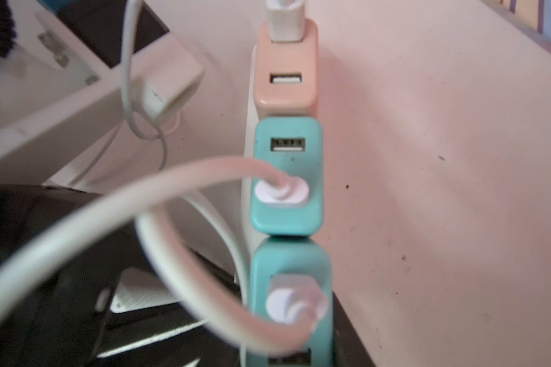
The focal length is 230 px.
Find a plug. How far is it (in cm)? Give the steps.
Location: (285, 62)
Opposite edges: (254, 69), (317, 69)
Apparent size = 317 - 254 = 63 px
True size ≈ 2.6 cm
Depth = focal length * true size / apparent size = 230 * 2.6 / 63 = 9.5 cm
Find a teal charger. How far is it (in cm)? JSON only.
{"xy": [288, 137], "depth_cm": 8.6}
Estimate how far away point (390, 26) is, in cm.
18.9
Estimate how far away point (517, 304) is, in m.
0.138
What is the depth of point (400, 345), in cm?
13.3
